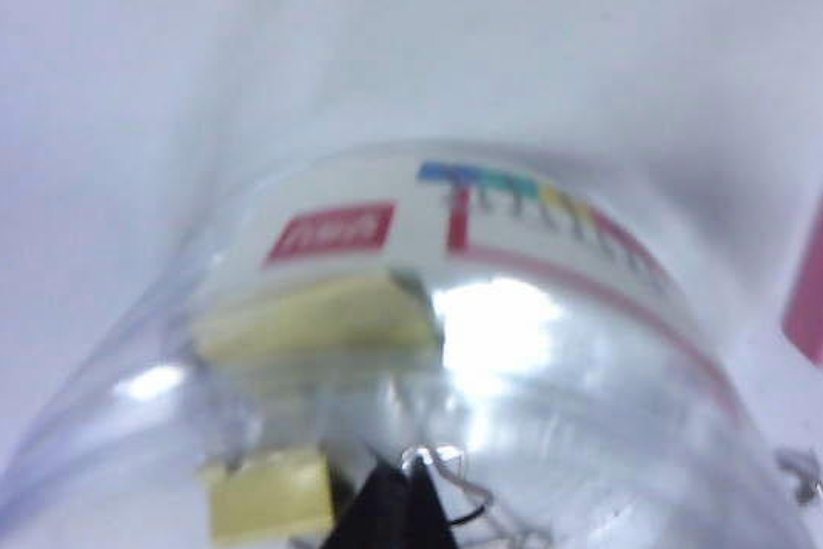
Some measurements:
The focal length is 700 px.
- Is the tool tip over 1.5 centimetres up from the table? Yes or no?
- yes
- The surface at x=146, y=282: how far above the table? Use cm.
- 0.0 centimetres
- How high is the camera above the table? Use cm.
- 10.7 centimetres
